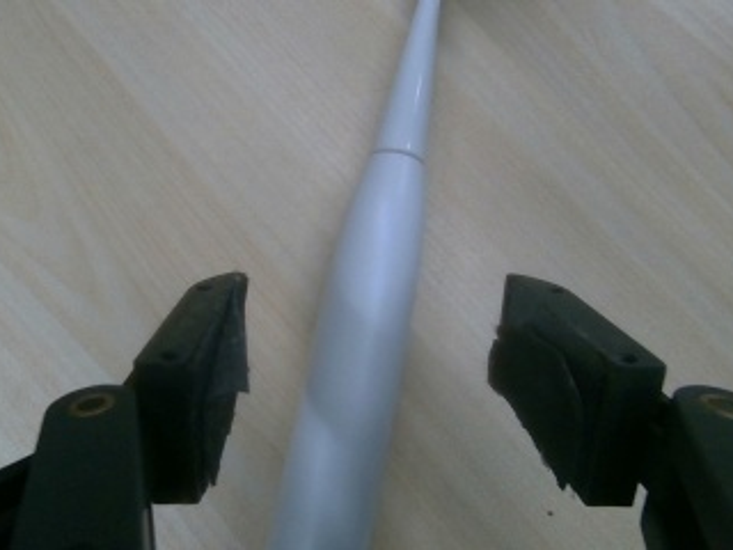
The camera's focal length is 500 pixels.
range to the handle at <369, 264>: 130 millimeters
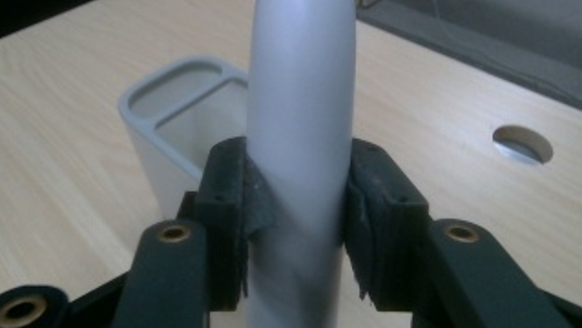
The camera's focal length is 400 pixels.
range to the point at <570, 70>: 1677 millimeters
